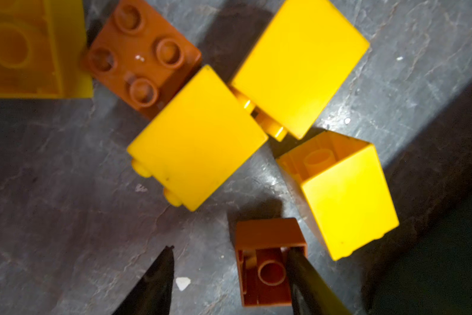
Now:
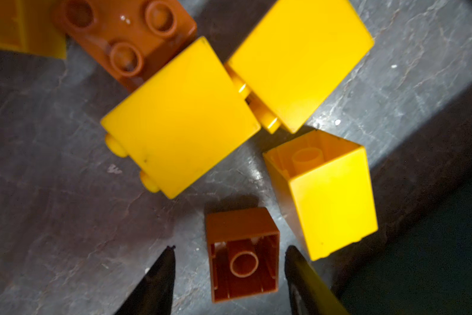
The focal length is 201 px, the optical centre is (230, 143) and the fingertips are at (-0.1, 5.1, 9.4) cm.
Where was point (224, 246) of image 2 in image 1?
[251, 253]
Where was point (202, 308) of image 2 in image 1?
out of view
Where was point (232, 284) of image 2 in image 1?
[261, 291]
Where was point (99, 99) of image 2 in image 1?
[123, 127]
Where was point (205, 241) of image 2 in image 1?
[230, 248]
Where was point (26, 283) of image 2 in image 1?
[74, 296]
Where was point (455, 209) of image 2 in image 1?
out of view
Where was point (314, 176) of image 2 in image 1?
[325, 178]
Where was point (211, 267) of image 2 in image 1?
[239, 273]
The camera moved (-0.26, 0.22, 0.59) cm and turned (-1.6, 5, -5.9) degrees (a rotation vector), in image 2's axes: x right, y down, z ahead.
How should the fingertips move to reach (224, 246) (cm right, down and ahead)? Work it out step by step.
Same point in image 1: (251, 253)
Lens distortion: small
With the camera's turn undone = (251, 253) rotated by (1.6, -5, 5.9) degrees = (222, 246)
Shift in x = 222 - 224 = -2 px, too small to triangulate
Depth ≈ 10.5 cm
Right of the camera ≈ -0.3 cm
Down from the camera ≈ 5.0 cm
Offset = (right, down, depth) - fingertips = (-0.3, 5.0, 10.5) - (-0.1, 5.1, 9.4) = (-0.2, -0.1, 1.1) cm
Would the fingertips close on that exact spot? maybe
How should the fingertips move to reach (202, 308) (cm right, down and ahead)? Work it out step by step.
Same point in image 1: out of view, so can't triangulate
Depth ≈ 12.2 cm
Right of the camera ≈ -1.7 cm
Down from the camera ≈ 9.4 cm
Offset = (right, down, depth) - fingertips = (-1.7, 9.4, 12.2) - (-0.1, 5.1, 9.4) = (-1.6, 4.3, 2.8) cm
Would the fingertips close on that exact spot? no
